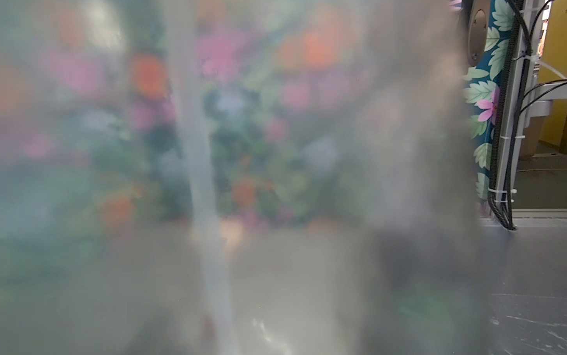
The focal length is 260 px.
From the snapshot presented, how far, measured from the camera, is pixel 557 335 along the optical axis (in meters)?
0.384

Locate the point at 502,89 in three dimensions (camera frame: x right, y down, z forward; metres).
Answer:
(0.450, -0.169, 0.565)

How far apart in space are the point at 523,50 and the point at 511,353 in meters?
0.502

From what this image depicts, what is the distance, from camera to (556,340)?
378 millimetres

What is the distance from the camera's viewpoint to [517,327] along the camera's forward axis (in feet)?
1.307

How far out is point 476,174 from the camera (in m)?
0.641

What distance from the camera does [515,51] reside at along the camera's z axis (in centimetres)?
53.5

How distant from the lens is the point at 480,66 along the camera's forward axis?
0.556 meters

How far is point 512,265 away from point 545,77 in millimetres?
355

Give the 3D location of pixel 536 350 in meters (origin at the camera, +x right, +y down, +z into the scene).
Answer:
(0.334, 0.214, 0.366)

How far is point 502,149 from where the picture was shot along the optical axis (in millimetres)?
596

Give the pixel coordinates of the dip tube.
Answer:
(202, 183)

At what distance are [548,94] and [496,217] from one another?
26.4 centimetres

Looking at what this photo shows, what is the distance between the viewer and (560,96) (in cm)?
54.0
